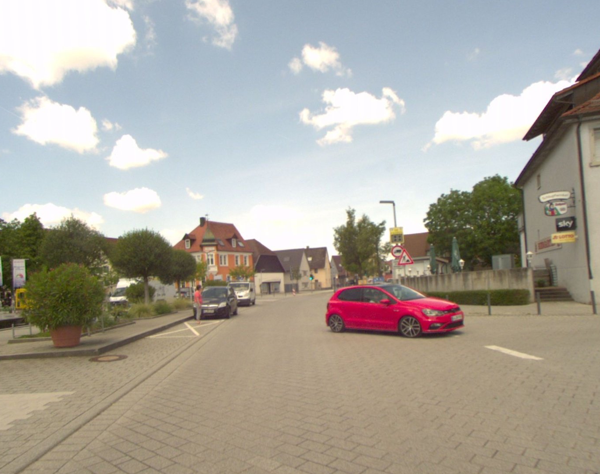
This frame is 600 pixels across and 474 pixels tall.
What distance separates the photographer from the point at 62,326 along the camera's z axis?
950 cm

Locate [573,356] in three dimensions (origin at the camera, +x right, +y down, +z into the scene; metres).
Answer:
(5.09, 2.25, 7.46)

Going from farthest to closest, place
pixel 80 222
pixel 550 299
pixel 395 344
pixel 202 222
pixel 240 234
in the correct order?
pixel 240 234 > pixel 202 222 > pixel 550 299 > pixel 80 222 > pixel 395 344

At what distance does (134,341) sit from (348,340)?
606cm

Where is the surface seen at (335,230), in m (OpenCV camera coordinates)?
(2.48, -0.36, 30.03)

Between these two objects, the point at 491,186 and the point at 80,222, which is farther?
the point at 491,186

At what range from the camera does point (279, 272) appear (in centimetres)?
7506

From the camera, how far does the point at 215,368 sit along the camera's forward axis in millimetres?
7866

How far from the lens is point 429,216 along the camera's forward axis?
2448 inches

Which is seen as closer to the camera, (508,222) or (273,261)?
(508,222)

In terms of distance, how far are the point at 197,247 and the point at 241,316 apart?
44422 millimetres

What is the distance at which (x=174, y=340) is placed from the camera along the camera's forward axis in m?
11.8

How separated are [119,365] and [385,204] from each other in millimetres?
13819

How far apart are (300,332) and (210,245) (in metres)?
51.3

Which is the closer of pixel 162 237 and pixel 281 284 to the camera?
pixel 162 237

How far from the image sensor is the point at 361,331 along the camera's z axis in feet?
35.4

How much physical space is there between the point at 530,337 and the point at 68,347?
11.2 metres

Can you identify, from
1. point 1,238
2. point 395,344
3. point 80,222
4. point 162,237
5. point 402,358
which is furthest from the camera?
point 1,238

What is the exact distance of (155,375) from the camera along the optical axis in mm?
7268

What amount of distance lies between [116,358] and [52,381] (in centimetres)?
206

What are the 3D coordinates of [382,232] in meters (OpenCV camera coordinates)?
(4.50, -0.12, 22.70)

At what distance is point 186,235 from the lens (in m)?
64.5

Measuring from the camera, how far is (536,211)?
2450 cm
